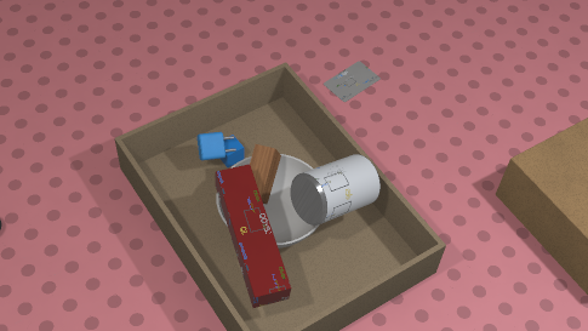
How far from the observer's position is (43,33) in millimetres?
1438

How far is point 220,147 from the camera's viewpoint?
4.078 ft

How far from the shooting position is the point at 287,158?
1.23m

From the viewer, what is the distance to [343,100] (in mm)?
1379

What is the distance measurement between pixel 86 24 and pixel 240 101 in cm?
34.5

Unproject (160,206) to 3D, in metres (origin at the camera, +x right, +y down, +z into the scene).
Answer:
(-0.184, 0.057, 1.145)

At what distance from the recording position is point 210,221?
1220mm

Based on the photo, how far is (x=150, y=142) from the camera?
49.49 inches

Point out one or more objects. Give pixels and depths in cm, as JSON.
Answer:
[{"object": "can", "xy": [335, 189], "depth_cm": 110.8}, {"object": "card", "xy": [352, 81], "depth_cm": 140.4}, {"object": "charger", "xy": [212, 146], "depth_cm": 123.9}, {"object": "block", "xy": [264, 169], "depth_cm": 118.4}]

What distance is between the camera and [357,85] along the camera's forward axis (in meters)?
1.40

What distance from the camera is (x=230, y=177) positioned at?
44.84 inches

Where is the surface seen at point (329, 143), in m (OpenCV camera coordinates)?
(0.055, -0.034, 1.296)
